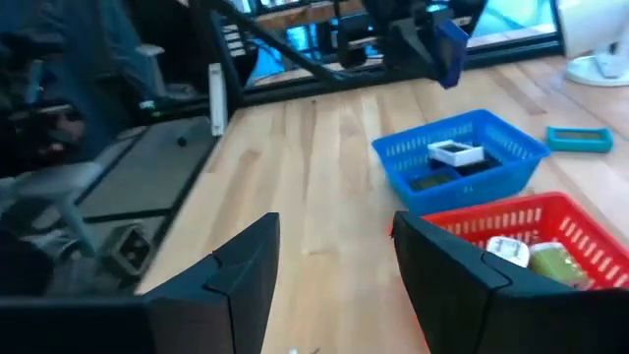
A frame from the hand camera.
Check whether the distance from the camera to the surface at x=453, y=104 exceeds 0.3 m. Yes
How much distance separates the camera from the surface at x=455, y=218? Tell me briefly. About 0.278 m.
Depth to the surface at x=397, y=158, please. Tell me briefly. Close to 0.407 m.
Determine the distance from the surface at x=253, y=22 to the surface at x=287, y=275. Tell me briefly. Roughly 0.503 m in a straight line.
Along the viewing direction, how far away is the surface at x=287, y=275? Tell me briefly. 0.334 m or so.
